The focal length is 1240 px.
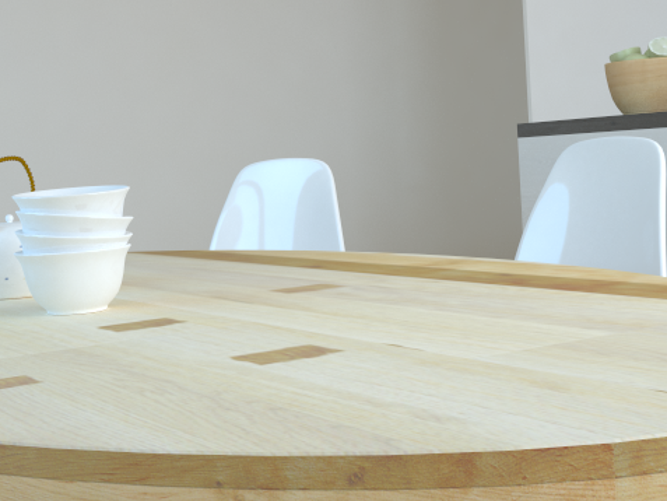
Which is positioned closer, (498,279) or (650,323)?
(650,323)

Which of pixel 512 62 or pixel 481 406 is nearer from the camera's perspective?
pixel 481 406

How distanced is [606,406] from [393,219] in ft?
17.2

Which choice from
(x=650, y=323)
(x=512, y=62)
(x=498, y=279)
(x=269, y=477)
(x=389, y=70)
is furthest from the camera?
(x=512, y=62)

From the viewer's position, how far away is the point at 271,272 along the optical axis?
1.96 meters

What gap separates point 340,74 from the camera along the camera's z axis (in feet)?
19.3

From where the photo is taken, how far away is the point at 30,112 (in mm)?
5072

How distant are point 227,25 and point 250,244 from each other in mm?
2755

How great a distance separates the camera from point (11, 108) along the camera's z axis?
5.03 metres

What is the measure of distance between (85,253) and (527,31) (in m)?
3.47

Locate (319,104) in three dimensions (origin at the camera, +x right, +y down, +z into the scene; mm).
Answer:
(-68, -688, 5834)

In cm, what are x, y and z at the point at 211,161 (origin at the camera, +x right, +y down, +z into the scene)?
(-55, -40, 554)

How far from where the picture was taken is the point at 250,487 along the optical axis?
2.56 feet

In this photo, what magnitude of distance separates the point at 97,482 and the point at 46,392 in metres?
0.23

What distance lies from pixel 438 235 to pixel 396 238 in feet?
0.84

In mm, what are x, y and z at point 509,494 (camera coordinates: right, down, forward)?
(106, 148, 758)

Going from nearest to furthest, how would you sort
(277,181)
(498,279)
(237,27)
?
1. (498,279)
2. (277,181)
3. (237,27)

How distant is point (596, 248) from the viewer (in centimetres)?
233

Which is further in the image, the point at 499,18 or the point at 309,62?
the point at 499,18

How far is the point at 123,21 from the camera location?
5286 millimetres

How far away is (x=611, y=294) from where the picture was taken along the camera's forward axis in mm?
1435

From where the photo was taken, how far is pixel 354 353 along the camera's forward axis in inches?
44.6

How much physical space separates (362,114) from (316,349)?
4.86 metres
